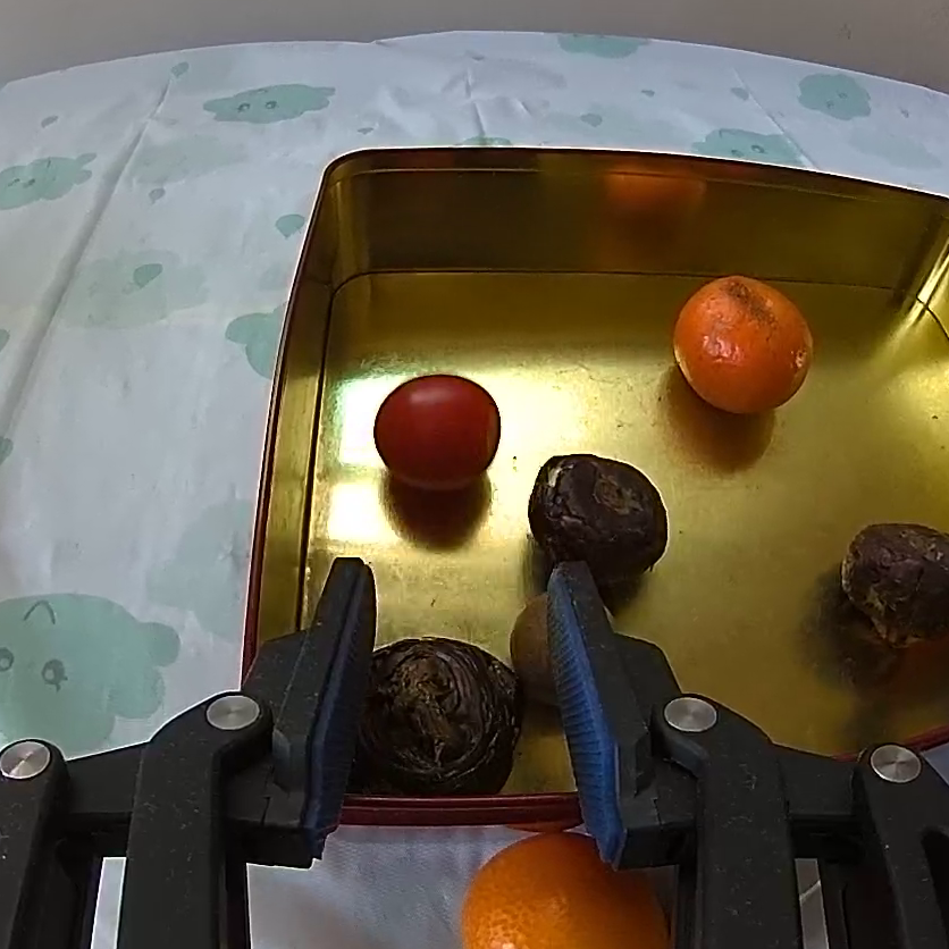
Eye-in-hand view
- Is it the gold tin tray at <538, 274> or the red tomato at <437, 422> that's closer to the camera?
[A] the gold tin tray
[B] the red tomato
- B
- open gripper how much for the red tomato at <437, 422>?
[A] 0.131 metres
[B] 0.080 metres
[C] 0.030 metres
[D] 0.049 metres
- C
